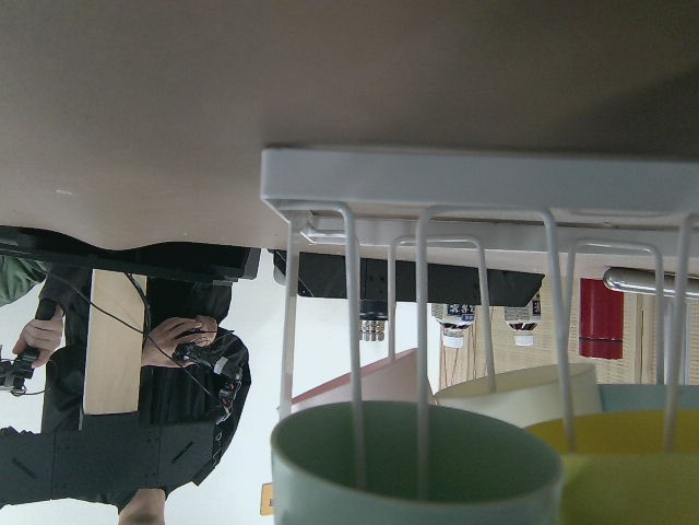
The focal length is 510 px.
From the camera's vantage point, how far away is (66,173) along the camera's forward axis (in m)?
0.193

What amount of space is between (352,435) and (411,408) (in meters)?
0.020

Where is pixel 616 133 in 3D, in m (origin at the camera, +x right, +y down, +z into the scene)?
(0.063, -0.031, 0.120)

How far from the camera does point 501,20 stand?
0.243 feet

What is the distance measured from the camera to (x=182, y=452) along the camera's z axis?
1.039 m

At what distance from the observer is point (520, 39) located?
3.11 inches

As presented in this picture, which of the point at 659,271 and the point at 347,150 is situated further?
the point at 659,271

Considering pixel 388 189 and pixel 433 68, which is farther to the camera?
pixel 388 189

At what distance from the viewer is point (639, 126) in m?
0.114

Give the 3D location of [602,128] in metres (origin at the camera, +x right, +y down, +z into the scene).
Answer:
(0.058, -0.032, 0.117)

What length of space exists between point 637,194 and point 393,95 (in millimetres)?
77

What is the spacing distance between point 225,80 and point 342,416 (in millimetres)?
103

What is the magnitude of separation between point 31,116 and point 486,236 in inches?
7.95

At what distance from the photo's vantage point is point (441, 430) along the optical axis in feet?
0.507

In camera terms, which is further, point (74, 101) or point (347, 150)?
point (347, 150)

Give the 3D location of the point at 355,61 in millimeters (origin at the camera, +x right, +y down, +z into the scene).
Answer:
(1, -36, 90)

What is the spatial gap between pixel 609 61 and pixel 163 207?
0.229 meters

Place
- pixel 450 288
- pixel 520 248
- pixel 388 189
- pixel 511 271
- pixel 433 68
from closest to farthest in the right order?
pixel 433 68 → pixel 388 189 → pixel 520 248 → pixel 450 288 → pixel 511 271

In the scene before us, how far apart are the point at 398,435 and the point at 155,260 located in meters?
0.398

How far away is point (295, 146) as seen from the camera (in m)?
0.144

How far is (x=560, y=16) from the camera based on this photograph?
0.072 m

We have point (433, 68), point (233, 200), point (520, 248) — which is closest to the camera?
point (433, 68)

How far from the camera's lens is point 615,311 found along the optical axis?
76.0 centimetres
